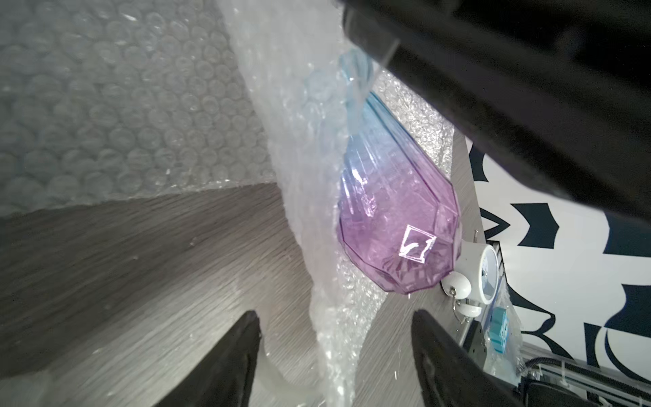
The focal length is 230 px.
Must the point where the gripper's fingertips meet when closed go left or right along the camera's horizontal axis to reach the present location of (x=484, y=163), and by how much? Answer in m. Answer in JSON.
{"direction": "right", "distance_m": 0.332}

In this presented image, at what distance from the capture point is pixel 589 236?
420mm

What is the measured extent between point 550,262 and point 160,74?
2.233 ft

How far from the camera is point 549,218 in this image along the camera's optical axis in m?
0.451

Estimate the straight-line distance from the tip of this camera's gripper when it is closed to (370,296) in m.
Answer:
0.138

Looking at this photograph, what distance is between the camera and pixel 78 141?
0.096 meters

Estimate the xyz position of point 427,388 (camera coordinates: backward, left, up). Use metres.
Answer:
(-0.083, -0.035, -0.066)

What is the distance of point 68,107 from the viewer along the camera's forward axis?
0.094 meters

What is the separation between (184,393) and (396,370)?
0.808 feet

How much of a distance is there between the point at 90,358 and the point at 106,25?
13.7cm

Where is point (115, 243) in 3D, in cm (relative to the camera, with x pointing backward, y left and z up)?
(-10.3, 9.8, -2.0)

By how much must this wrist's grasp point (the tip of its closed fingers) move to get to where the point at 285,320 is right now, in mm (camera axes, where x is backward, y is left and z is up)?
(-64, 32, -31)

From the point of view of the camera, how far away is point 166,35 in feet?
0.389

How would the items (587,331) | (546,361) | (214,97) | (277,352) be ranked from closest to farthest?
(214,97)
(277,352)
(587,331)
(546,361)

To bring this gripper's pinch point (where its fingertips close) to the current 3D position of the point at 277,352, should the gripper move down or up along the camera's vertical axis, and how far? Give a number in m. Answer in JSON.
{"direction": "down", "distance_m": 0.048}

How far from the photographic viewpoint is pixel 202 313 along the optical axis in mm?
125

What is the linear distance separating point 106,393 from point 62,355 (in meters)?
0.024

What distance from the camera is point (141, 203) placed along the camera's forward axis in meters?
0.110

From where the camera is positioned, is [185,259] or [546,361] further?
[546,361]

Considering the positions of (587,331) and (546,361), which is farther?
(546,361)

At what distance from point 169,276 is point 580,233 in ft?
2.076

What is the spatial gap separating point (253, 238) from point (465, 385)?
0.402 ft

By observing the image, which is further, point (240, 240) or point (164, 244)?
point (240, 240)

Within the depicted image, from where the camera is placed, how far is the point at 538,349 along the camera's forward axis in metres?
0.550

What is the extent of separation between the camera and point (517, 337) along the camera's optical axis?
0.544m

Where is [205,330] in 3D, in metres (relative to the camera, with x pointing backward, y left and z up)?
(-0.125, 0.070, -0.069)

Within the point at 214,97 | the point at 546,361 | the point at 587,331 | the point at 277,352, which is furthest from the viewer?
the point at 546,361
